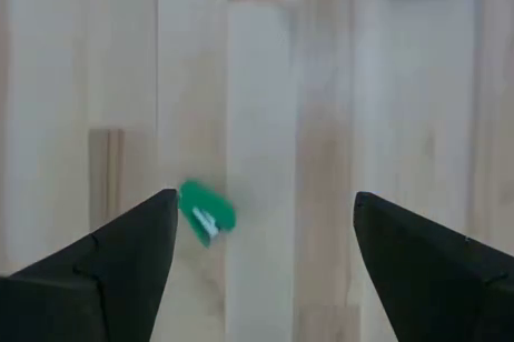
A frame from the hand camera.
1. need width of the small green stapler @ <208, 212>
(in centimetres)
2.5
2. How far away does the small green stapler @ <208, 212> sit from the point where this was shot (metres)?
0.212
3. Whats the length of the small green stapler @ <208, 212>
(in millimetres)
38
